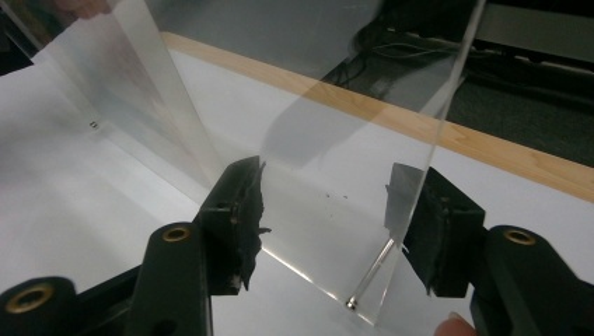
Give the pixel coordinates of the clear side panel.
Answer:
[336,140]

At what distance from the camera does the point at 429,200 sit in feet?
0.268

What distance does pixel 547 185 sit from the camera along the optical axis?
277 millimetres

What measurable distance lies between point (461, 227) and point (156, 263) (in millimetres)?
70

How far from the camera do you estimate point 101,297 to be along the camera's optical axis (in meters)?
0.064

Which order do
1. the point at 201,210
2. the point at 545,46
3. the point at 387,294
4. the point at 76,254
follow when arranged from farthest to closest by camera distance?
the point at 545,46
the point at 76,254
the point at 387,294
the point at 201,210

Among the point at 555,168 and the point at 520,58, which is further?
the point at 520,58

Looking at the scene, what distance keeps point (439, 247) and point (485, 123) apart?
1495 mm

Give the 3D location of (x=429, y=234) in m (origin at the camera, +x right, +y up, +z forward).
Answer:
(0.035, -0.018, 0.080)

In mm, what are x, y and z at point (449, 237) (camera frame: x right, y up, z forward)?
(37, -17, 74)

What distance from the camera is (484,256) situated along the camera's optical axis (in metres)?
0.069

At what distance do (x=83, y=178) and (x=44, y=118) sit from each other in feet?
0.466

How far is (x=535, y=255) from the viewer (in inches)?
2.45

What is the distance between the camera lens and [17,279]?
0.211m

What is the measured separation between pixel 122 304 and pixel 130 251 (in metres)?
0.181

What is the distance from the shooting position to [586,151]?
117.9 cm

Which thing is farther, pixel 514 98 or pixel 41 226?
pixel 514 98

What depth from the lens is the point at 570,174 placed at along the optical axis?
0.935ft
